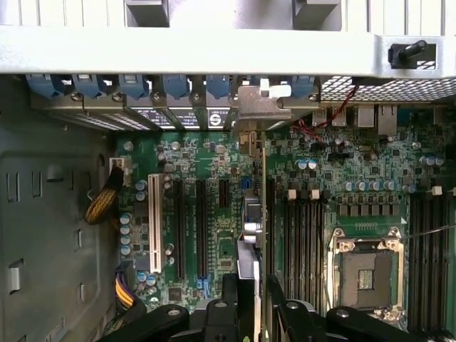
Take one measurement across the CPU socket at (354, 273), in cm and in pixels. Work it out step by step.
True size ≈ 7.6 cm
Edge pixels: (327, 273), (403, 273)
Apparent size = 403 − 327 = 76 px
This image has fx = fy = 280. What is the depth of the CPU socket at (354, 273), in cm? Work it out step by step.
Depth = focal length × true size / apparent size = 280 × 7.6 / 76 = 28.0 cm
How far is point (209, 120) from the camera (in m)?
0.203
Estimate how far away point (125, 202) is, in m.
0.253
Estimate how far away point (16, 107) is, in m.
0.131
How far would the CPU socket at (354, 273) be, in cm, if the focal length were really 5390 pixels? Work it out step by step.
Depth = focal length × true size / apparent size = 5390 × 7.6 / 76 = 539.0 cm
